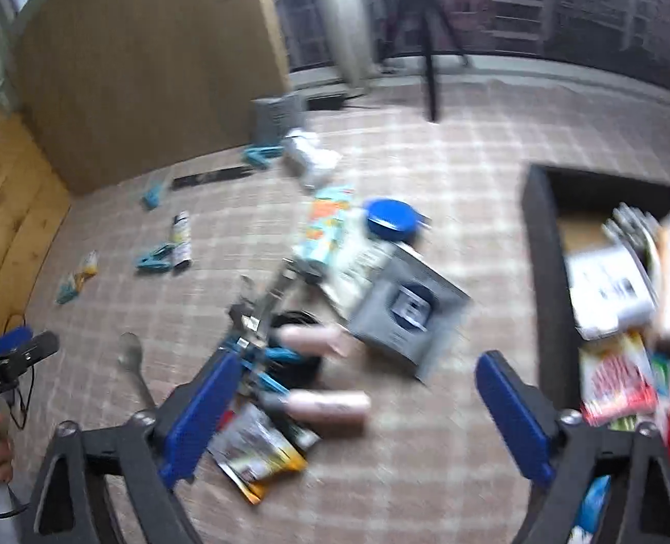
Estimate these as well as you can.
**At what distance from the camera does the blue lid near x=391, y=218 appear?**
254 mm

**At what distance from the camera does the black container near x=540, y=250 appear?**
203 mm

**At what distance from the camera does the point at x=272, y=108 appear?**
372 mm

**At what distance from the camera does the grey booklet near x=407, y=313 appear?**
214 mm

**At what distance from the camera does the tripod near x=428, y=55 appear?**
342 mm

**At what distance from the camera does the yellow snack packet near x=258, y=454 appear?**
191 mm

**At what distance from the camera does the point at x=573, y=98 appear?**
311 mm

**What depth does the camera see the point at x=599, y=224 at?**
210 mm

